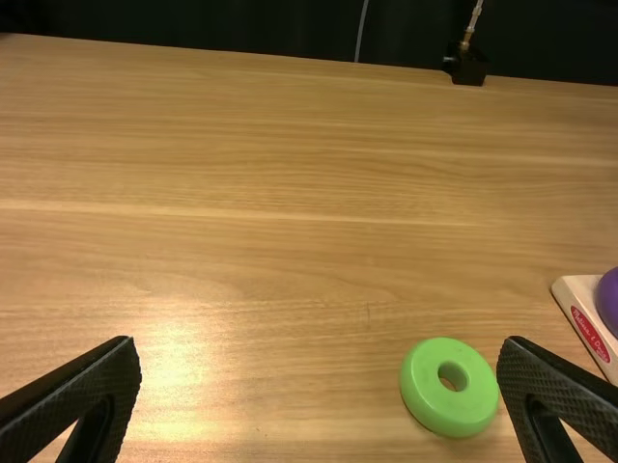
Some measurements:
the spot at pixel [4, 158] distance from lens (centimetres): 32.6
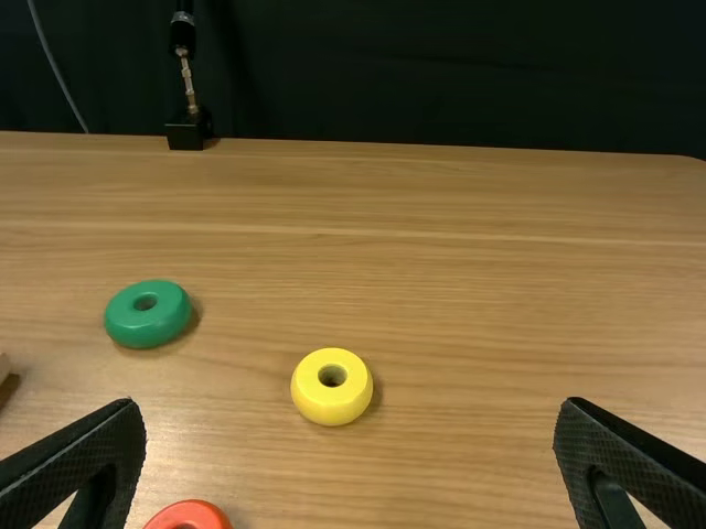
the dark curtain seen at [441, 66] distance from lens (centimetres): 61.5
